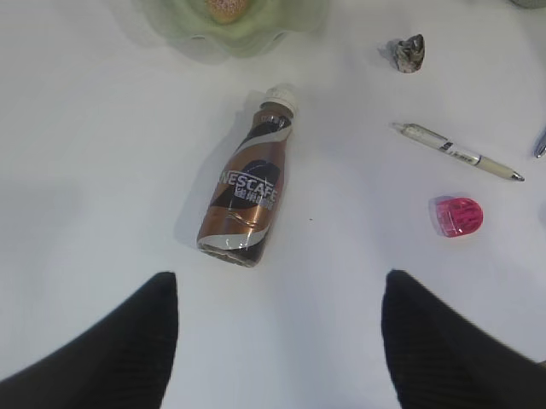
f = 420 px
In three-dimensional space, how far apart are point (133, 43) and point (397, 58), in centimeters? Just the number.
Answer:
27.4
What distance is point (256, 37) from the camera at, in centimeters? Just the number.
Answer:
43.8
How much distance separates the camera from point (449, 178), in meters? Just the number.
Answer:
0.440
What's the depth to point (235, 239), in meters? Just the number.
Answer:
0.338
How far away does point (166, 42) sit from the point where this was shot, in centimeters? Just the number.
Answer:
42.7
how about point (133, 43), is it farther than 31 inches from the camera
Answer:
no
